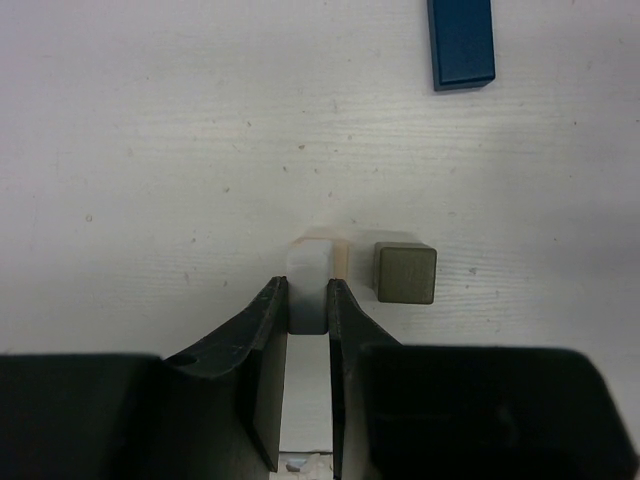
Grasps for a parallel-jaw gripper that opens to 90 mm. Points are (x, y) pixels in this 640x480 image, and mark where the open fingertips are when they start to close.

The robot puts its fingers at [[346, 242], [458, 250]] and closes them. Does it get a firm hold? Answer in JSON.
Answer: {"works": true}

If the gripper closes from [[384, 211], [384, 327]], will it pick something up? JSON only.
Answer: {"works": true}

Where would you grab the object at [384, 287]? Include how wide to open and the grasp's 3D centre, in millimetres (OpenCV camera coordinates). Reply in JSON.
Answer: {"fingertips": [[354, 269], [446, 271]], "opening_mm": 52, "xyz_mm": [42, 15, 222]}

